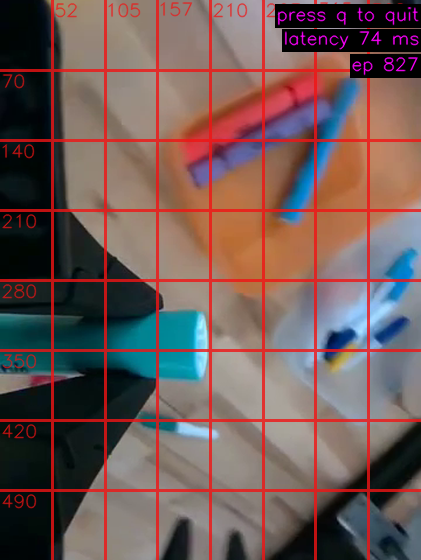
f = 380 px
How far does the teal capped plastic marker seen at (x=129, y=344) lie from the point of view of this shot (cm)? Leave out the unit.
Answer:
8.9
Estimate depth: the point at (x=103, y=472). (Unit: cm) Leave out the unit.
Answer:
34.7
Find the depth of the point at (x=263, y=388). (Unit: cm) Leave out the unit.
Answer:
38.9
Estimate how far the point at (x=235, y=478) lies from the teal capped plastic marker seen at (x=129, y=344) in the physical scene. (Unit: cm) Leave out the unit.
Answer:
38.9
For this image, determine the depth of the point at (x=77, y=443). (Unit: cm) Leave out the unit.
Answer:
6.1
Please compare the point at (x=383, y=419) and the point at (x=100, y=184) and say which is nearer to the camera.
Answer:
point at (x=100, y=184)
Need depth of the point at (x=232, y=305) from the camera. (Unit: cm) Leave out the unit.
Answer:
34.8
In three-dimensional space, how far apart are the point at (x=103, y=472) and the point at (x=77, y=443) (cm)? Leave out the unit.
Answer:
33.7
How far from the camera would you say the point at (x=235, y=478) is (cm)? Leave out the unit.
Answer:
41.3
